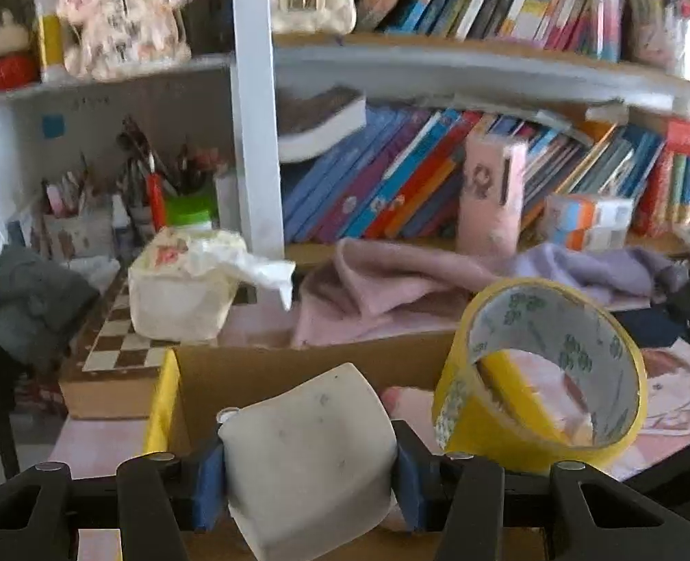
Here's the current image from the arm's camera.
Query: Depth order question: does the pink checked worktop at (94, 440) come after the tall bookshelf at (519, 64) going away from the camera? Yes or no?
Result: no
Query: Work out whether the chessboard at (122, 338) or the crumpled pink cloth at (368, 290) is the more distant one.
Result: the crumpled pink cloth
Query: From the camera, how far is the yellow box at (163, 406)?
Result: 29.3 cm
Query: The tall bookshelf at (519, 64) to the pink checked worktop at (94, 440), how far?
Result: 68.6 cm
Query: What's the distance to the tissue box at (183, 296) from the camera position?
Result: 44.4 cm
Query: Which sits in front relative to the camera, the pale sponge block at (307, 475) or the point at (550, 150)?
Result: the pale sponge block at (307, 475)
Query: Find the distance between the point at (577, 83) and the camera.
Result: 79.9 cm
